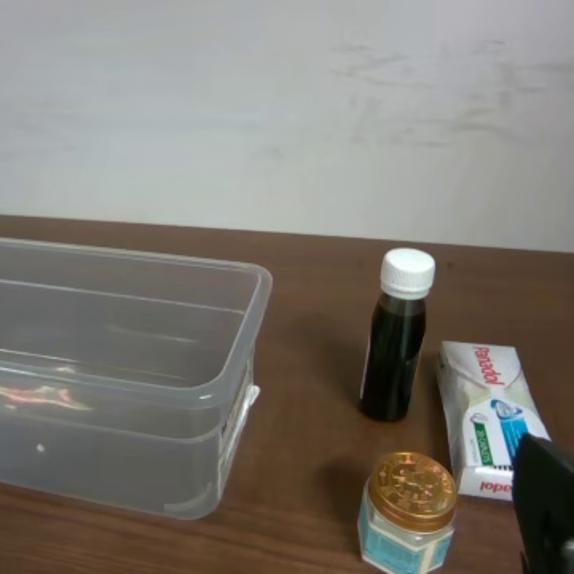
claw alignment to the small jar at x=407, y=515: right: 3.1 in, down: 4.4 in
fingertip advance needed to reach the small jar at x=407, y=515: 3.6 in
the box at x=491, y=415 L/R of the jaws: right
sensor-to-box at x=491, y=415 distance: 12.0 in
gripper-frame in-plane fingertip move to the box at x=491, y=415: right: 6.2 in, down: 4.9 in
